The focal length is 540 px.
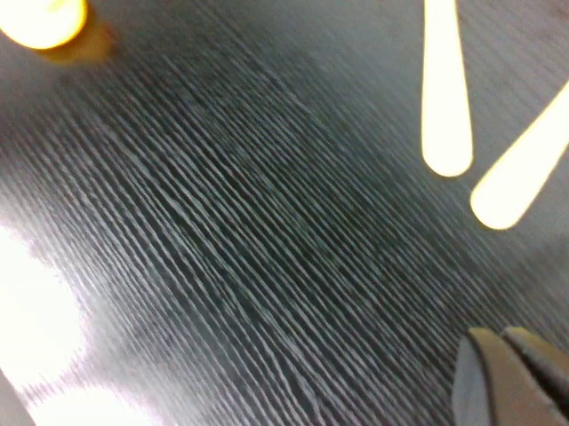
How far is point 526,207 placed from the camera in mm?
280

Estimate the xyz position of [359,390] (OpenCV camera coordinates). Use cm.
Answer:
(3.9, 8.4, 27.6)

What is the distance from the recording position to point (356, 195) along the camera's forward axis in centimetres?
29.2

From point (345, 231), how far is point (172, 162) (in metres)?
0.106

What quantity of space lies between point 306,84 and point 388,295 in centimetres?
12.7

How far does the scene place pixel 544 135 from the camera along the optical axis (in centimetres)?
28.3

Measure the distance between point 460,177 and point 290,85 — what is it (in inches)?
4.22

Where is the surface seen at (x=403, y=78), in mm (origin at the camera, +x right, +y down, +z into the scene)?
(67, -81, 300)

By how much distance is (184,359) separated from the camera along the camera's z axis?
290mm

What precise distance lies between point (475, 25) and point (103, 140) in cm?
22.0

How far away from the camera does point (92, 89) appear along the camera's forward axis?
32.3 cm

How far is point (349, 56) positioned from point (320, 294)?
0.444ft

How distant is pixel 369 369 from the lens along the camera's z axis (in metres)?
0.277

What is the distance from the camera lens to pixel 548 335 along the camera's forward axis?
0.268m

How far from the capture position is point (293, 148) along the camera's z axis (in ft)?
0.989

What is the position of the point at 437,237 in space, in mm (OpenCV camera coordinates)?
(81, 6, 283)

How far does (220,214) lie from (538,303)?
171mm

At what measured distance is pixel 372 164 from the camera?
0.294 metres
